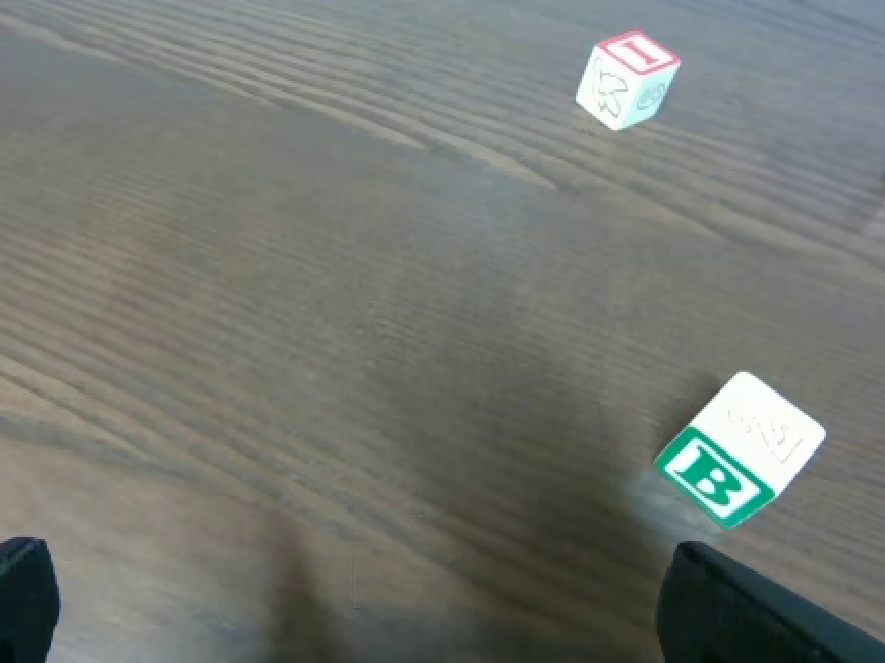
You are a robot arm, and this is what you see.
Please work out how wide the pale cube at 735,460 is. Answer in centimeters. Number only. 4.1
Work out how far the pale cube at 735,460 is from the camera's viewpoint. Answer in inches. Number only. 7.5
